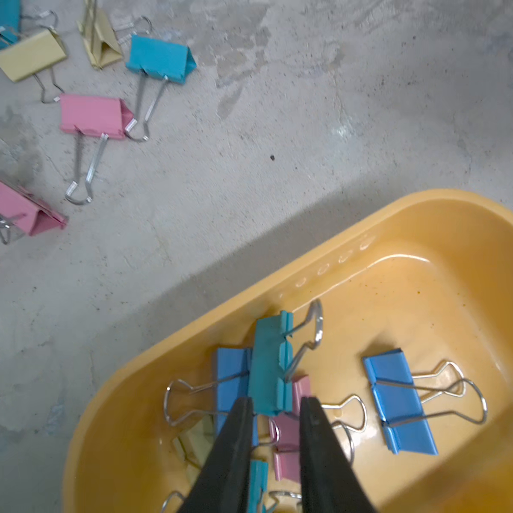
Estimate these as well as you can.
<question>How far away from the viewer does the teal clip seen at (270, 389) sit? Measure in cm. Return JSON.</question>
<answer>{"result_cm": 14.5}</answer>
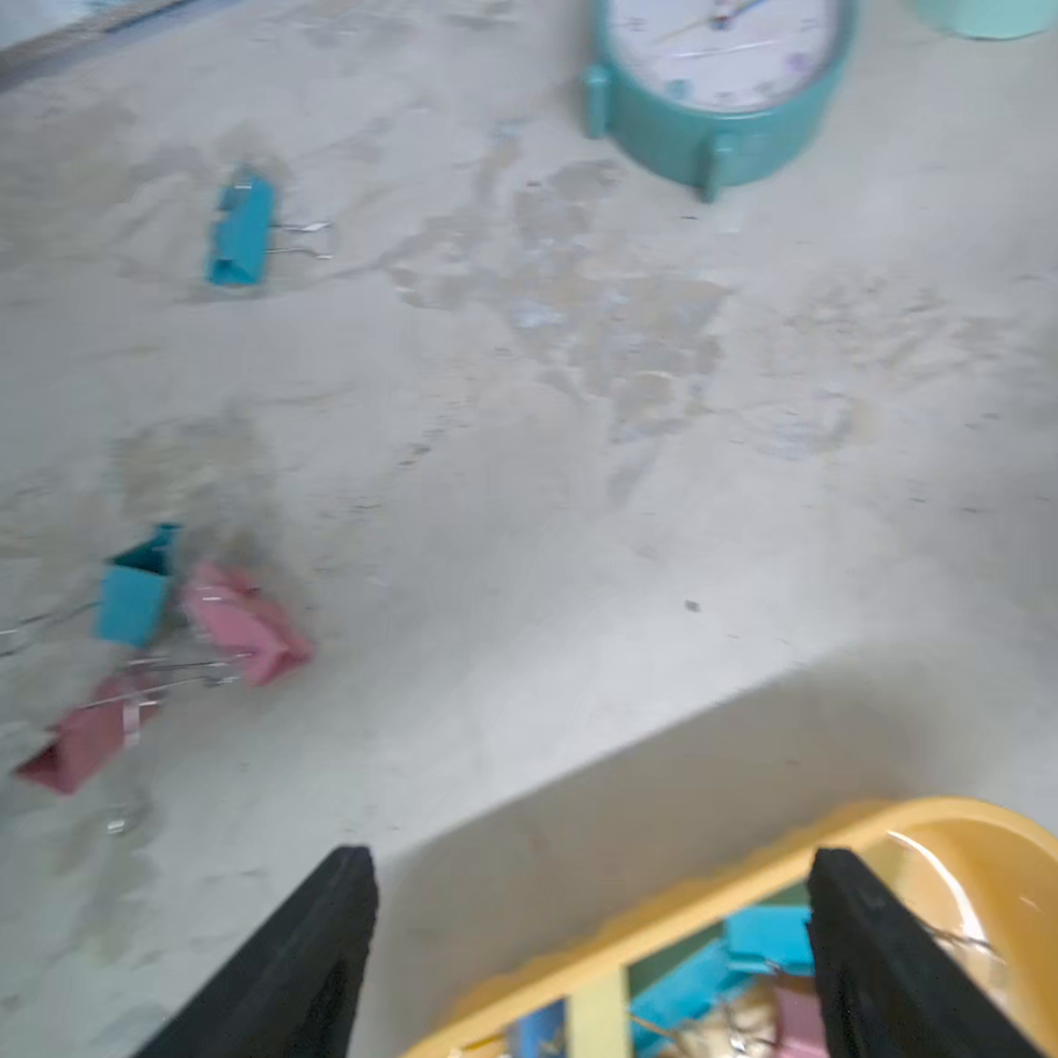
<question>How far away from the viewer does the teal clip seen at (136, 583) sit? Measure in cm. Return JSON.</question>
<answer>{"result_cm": 23.8}</answer>
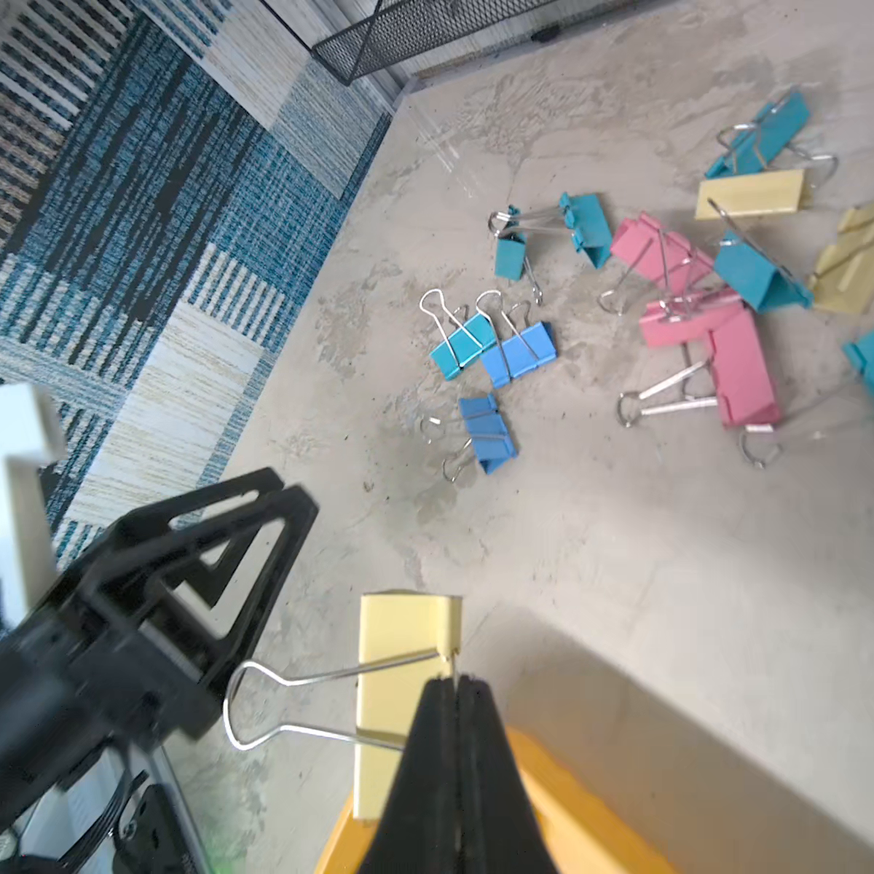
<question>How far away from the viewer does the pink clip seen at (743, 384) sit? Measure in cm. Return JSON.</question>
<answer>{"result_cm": 24.3}</answer>
